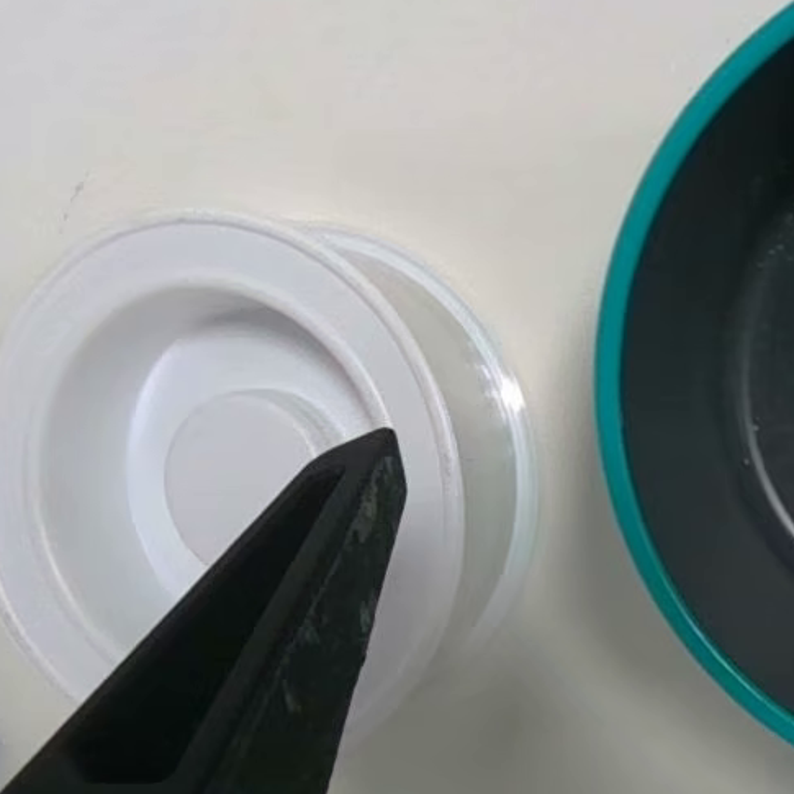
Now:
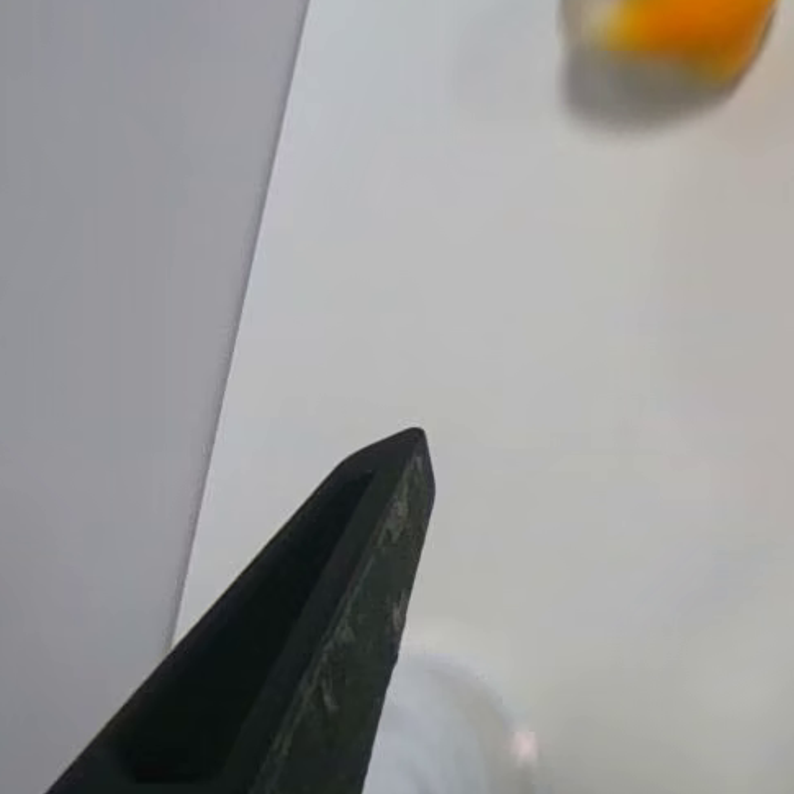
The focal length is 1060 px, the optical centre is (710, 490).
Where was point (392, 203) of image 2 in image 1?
out of view
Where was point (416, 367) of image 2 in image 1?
out of view
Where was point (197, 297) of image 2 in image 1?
out of view
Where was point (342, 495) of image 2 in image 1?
on the gripper
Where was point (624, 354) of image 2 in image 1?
out of view
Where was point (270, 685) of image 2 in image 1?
on the gripper
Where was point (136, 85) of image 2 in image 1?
out of view
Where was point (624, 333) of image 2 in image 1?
out of view
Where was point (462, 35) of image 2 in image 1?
out of view
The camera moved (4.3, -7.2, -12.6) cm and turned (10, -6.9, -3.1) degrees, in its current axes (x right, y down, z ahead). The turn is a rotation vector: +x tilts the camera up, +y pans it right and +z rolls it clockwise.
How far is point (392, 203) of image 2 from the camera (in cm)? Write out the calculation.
Match in image 1: out of view, so can't triangulate
Estimated depth ≈ 37.6 cm
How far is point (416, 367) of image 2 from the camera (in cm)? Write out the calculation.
Match in image 1: out of view, so can't triangulate
Estimated depth ≈ 36.9 cm
